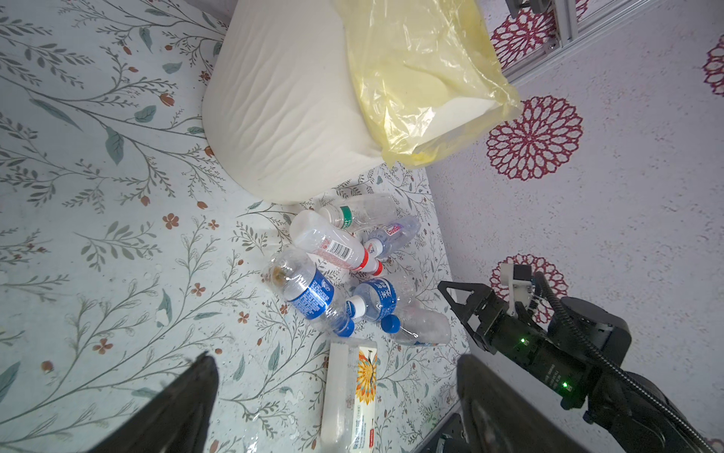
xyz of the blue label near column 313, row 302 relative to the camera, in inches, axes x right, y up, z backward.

(-1.4, -3.8, -13.0)

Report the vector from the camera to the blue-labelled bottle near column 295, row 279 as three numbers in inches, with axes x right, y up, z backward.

(-2.2, -2.5, -12.4)

